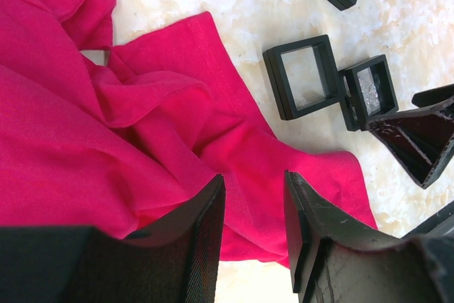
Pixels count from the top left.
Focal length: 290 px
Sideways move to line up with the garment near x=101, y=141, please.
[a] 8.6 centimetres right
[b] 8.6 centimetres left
b
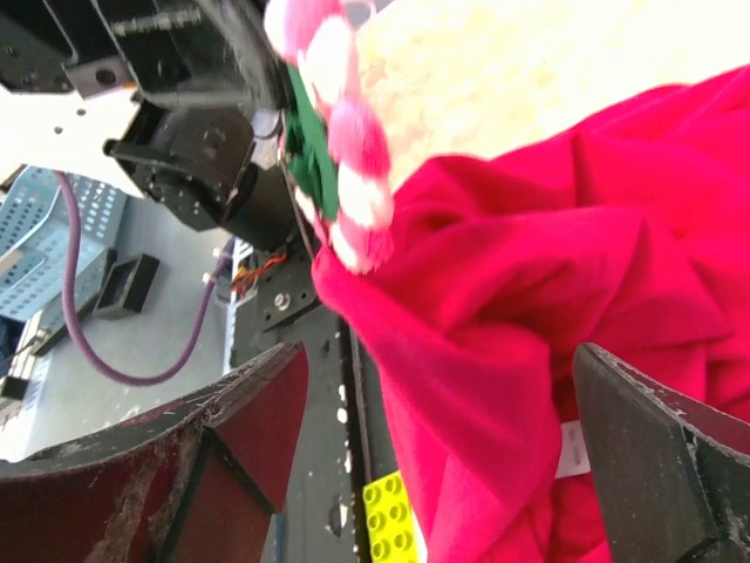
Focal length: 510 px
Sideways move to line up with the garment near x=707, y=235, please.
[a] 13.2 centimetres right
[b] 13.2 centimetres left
a
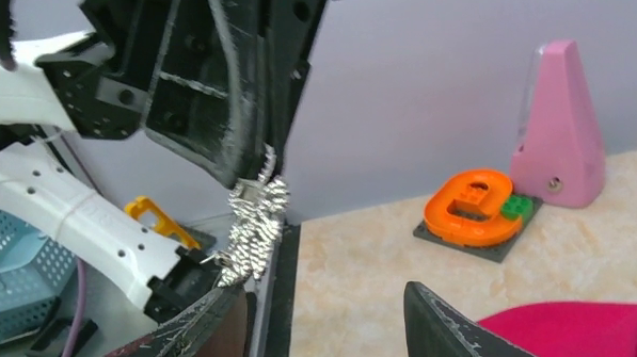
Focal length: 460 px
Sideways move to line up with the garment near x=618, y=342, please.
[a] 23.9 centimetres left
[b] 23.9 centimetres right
b
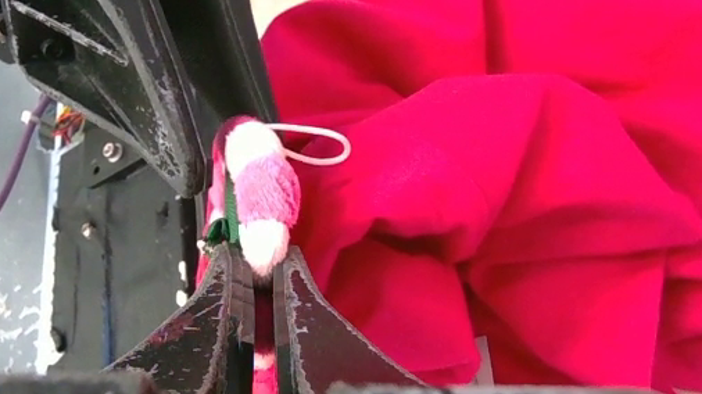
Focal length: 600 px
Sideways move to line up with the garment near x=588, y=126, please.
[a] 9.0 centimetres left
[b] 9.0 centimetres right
b
